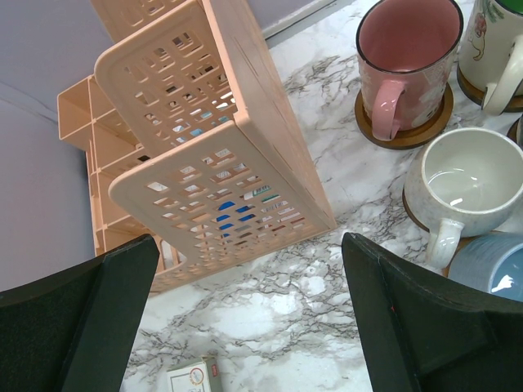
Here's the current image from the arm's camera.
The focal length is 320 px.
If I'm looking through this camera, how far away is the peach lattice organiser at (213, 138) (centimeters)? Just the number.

14.3

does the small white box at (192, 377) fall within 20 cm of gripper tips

no

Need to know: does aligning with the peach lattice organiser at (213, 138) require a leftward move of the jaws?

yes

